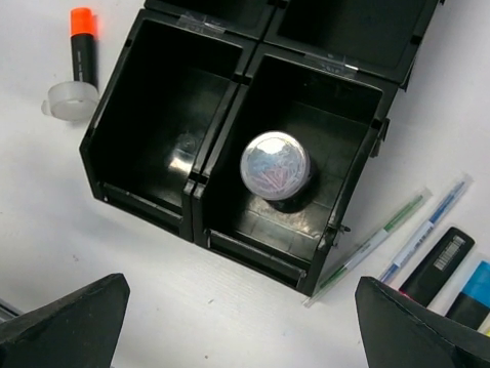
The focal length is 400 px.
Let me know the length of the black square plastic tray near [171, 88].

174 millimetres

